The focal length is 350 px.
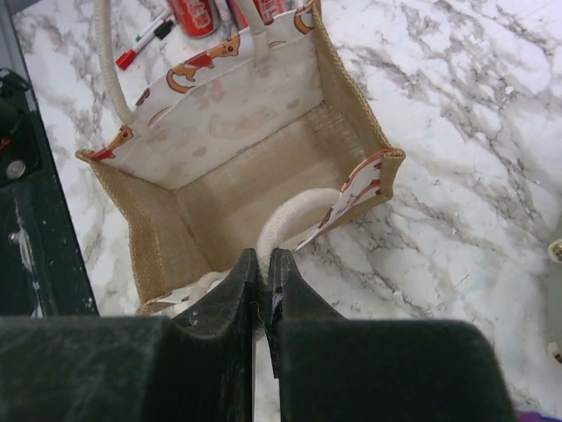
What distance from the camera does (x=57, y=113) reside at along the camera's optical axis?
518mm

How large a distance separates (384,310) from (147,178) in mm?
274

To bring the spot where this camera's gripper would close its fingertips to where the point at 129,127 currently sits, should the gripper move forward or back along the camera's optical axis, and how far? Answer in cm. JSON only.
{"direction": "forward", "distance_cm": 11.9}

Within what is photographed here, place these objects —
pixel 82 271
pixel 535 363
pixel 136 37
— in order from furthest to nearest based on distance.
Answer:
pixel 136 37 > pixel 82 271 > pixel 535 363

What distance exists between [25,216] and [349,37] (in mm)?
506

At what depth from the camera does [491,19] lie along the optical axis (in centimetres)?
44.8

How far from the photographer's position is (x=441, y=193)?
38.4 centimetres

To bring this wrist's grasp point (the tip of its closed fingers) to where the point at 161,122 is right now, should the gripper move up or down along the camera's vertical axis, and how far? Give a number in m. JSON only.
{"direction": "up", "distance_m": 0.093}

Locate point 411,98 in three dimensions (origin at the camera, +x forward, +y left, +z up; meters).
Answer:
(0.429, -0.161, 0.143)

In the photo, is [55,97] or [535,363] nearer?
[535,363]

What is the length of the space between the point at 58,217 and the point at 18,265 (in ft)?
0.25

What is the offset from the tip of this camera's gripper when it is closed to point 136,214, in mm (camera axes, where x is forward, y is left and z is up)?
(145, 118, 17)

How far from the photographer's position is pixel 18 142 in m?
0.50

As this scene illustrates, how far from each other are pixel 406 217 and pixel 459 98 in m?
0.17

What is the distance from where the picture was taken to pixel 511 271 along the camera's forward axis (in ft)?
1.14

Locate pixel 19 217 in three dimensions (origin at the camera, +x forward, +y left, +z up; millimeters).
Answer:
(466, 359, -7)

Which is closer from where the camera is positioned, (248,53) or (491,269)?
(248,53)

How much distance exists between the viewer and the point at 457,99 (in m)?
0.42

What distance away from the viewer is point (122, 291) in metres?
0.41

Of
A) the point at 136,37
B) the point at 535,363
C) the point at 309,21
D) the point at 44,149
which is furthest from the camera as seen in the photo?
the point at 136,37

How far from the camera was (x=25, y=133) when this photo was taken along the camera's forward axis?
50.7 cm

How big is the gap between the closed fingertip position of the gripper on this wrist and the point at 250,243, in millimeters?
234

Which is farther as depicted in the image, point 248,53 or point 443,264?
point 443,264

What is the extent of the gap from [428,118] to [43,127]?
0.55 m

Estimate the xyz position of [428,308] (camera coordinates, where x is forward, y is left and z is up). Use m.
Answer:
(0.349, -0.148, -0.097)

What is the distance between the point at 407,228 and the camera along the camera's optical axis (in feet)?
1.24

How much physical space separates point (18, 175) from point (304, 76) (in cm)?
42.8
